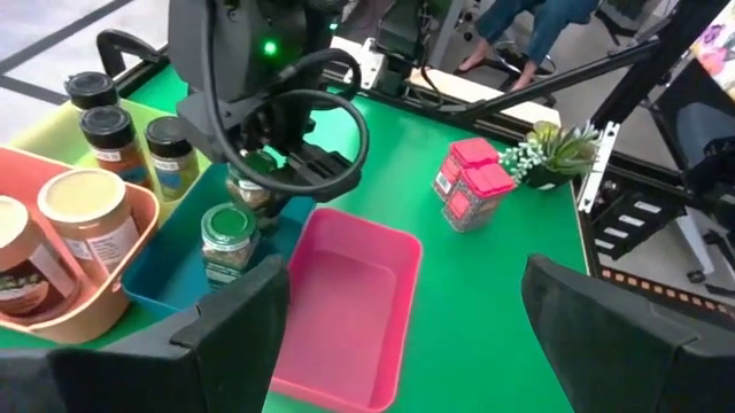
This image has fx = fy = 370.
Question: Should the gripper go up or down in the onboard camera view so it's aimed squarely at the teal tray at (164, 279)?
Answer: down

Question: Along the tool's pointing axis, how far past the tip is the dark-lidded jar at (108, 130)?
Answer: approx. 27 cm

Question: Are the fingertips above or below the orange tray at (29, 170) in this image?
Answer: below

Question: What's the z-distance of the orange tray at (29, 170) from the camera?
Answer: approx. 37 cm

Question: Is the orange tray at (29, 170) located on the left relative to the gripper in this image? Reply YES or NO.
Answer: YES

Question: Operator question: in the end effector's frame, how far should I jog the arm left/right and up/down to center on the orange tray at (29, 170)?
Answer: 35 cm left / 3 cm down

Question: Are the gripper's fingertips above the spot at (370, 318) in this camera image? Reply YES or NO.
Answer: YES

